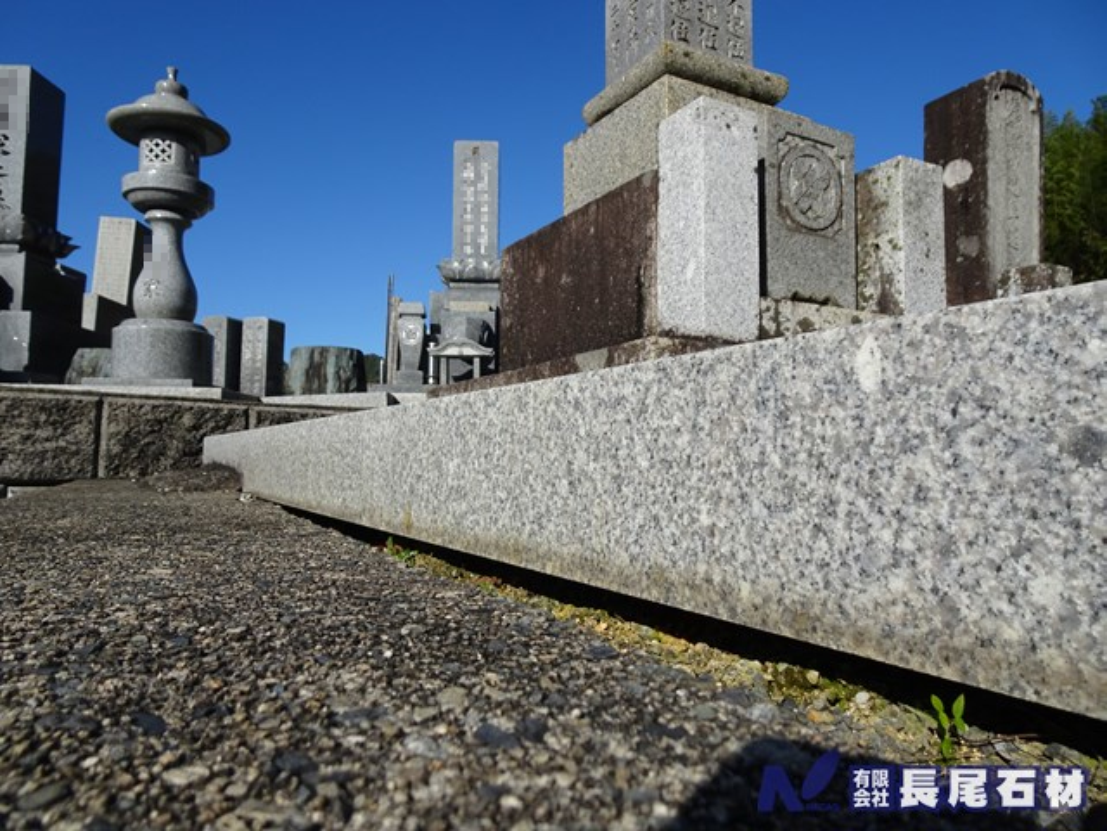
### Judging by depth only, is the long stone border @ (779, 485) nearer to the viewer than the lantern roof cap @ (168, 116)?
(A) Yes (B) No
(A) Yes

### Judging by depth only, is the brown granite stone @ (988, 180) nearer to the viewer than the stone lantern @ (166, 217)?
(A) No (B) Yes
(B) Yes

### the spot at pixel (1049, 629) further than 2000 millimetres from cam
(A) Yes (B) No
(B) No

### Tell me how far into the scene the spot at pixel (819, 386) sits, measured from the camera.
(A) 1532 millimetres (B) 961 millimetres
(B) 961 millimetres

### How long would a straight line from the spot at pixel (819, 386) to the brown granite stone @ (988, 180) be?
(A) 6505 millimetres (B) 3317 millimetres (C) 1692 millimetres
(C) 1692 millimetres

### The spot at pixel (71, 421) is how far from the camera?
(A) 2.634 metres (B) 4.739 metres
(A) 2.634 metres

